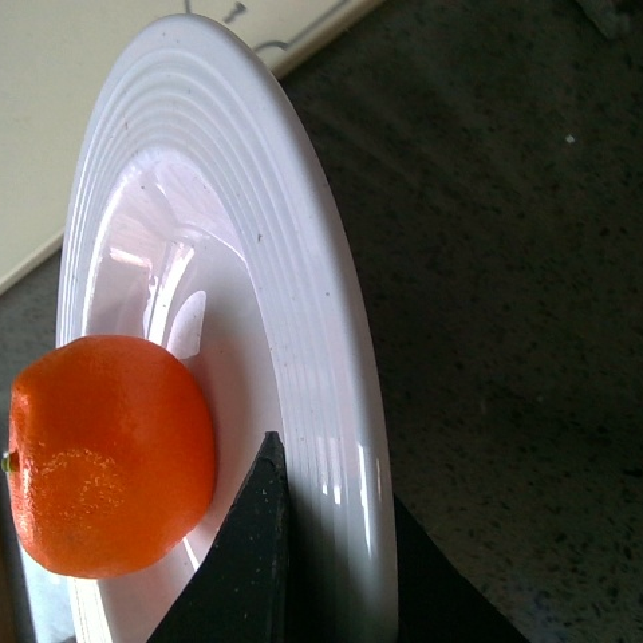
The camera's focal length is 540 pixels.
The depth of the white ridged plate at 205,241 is 156 millimeters.
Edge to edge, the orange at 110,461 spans 56 millimeters.
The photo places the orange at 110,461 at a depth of 137 millimeters.
